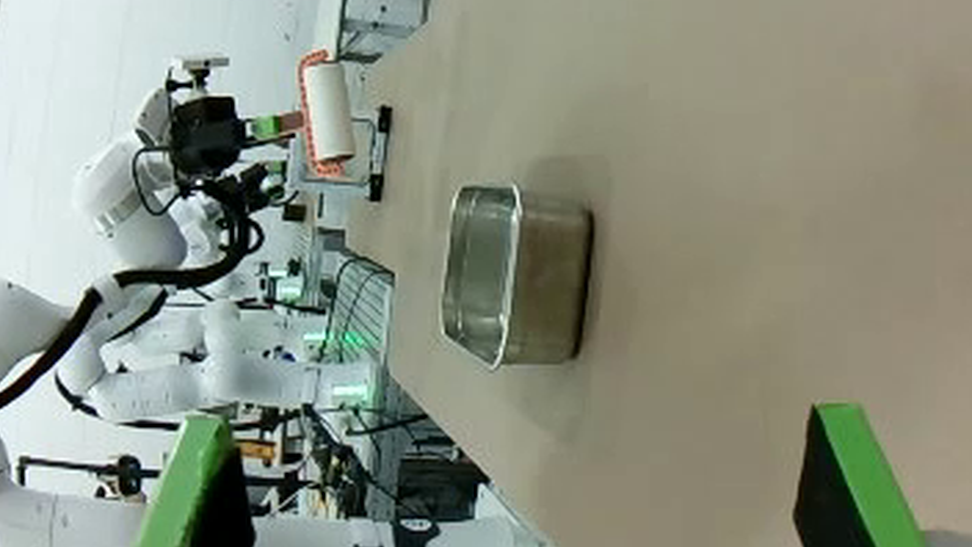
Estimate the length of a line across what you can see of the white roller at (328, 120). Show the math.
Actual span ≈ 9.9 cm
Edges: (320, 66), (334, 159)
Apparent span = √((334 − 320)² + (159 − 66)²) = 94 px
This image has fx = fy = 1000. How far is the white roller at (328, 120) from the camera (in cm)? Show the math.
Distance from the camera = focal length × actual span ÷ apparent span = 1000 × 9.9 ÷ 94 = 105.3 cm
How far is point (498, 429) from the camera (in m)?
0.804
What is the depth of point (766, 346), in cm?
45.4
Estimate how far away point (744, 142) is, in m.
0.499
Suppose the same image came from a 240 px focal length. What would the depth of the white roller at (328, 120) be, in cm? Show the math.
Distance from the camera = focal length × actual span ÷ apparent span = 240 × 9.9 ÷ 94 = 25.3 cm
